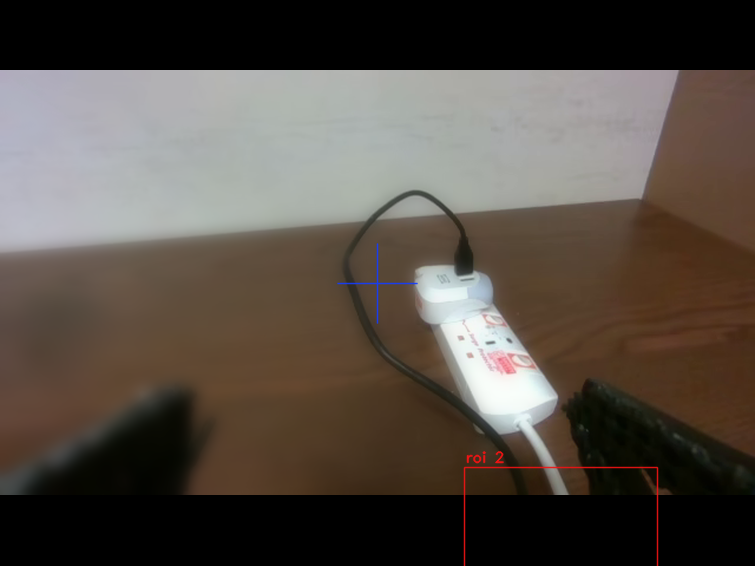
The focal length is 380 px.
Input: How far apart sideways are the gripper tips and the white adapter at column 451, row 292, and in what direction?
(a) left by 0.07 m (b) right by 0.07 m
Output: b
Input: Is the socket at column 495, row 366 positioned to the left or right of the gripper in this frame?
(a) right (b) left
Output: a
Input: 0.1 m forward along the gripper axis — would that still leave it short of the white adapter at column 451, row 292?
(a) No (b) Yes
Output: b
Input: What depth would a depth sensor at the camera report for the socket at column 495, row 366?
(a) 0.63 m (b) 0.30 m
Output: b
